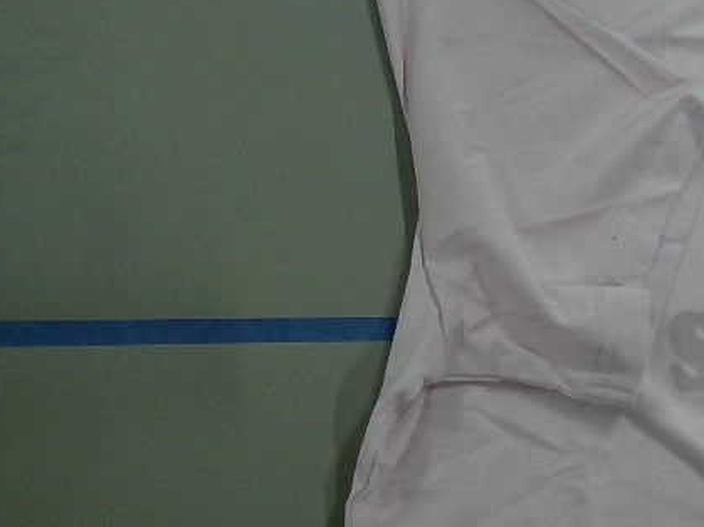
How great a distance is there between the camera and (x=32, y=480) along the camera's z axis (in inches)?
11.69

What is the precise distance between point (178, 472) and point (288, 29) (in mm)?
196

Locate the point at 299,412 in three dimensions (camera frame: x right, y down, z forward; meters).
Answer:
(-0.021, 0.059, 0.311)

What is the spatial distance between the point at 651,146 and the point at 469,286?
11.1cm

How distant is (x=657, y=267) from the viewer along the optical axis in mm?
338

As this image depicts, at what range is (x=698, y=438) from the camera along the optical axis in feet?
1.049

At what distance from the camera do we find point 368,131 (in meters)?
0.344

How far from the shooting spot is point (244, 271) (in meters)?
0.323

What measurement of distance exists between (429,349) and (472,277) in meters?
0.036

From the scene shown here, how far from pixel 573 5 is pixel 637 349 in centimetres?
16.7

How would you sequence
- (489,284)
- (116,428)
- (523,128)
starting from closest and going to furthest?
(116,428) < (489,284) < (523,128)

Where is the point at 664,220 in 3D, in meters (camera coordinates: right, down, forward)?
(0.139, -0.019, 0.344)

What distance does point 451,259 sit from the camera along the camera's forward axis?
33.0 centimetres

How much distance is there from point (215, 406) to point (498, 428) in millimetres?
113

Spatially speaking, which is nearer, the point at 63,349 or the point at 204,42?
the point at 63,349

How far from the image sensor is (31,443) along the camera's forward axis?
0.984ft

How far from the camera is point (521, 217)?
337mm

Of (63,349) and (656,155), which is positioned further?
(656,155)

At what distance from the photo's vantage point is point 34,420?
0.991ft

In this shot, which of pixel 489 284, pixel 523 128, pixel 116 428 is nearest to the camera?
pixel 116 428

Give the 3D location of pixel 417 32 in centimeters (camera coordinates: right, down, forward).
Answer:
(3.0, -10.6, 35.8)

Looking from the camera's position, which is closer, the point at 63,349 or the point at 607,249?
the point at 63,349

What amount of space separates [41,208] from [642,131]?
26.4 centimetres
